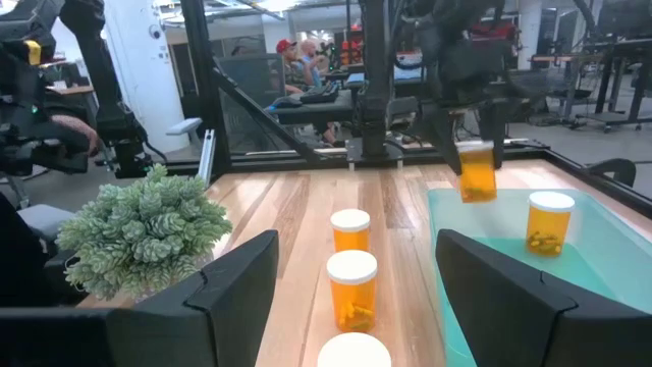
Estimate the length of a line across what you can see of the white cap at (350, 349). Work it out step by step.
Actual span: about 4.1 cm
Edge pixels: (322, 349), (386, 349)
Span in the image = 386 - 322 = 64 px
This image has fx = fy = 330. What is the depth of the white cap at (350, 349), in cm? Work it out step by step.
Depth = focal length * actual span / span in the image = 330 * 4.1 / 64 = 21.1 cm
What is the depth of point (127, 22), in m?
3.155
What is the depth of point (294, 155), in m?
0.810
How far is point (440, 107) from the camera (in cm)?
38.1
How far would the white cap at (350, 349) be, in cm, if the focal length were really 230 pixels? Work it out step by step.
Depth = focal length * actual span / span in the image = 230 * 4.1 / 64 = 14.7 cm
